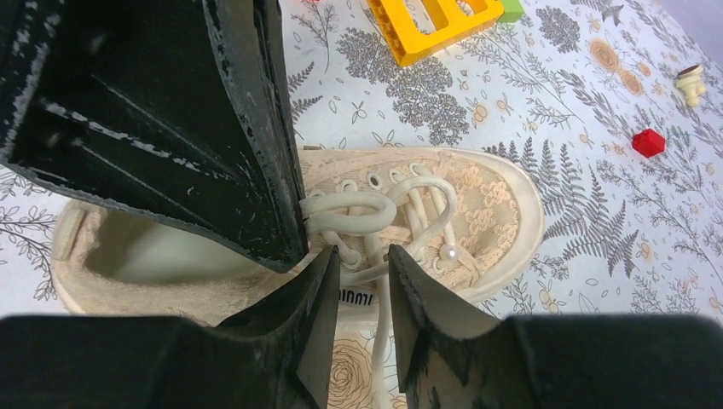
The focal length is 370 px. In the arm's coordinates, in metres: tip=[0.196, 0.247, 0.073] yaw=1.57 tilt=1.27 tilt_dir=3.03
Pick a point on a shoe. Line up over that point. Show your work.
Shoe: pixel (136, 267)
Where the gripper would land: (357, 258)
Offset right in the picture ≈ -0.081 m
Offset up in the picture ≈ -0.010 m
Picture right, in the arm's axes = (cos(yaw), sin(yaw)) = (cos(1.57), sin(1.57)) = (0.001, 1.000)
Picture up, in the arm's axes = (-sin(yaw), cos(yaw)) = (-1.000, 0.001)
Move = offset right × picture right + offset up × picture up = -0.081 × (0.001, 1.000) + (-0.010) × (-1.000, 0.001) = (0.010, -0.081) m
New position = tip + move = (0.196, 0.247) + (0.010, -0.081) = (0.206, 0.166) m
Distance to move = √(0.010² + (-0.081)²) = 0.082 m
Lined up to begin with (within 0.02 m)? 0.082 ≥ 0.02, so no
